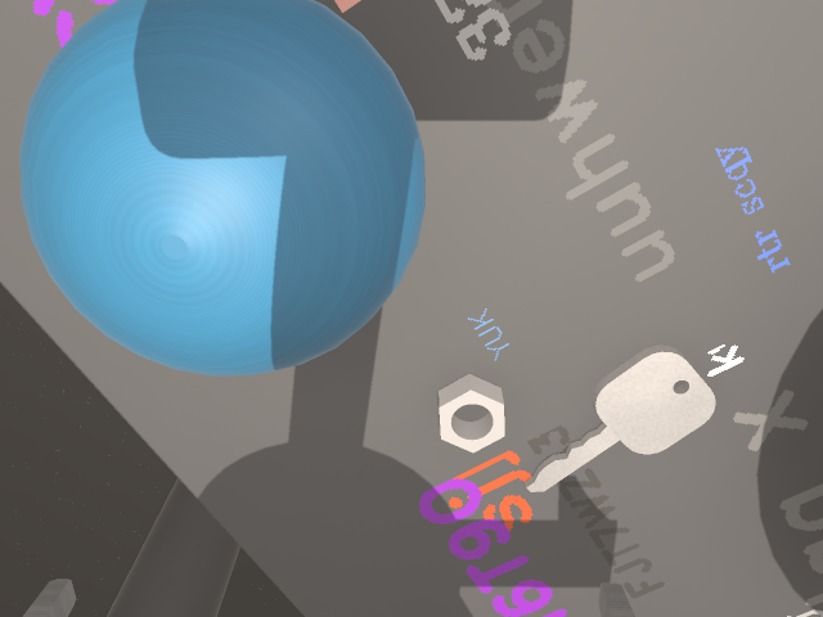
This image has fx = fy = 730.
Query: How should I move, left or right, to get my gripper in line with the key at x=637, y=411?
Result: right
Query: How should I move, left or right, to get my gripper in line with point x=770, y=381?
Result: right
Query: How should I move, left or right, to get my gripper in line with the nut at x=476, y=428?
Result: right
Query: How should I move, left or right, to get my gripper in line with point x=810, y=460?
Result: right
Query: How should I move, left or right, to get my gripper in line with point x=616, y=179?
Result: right
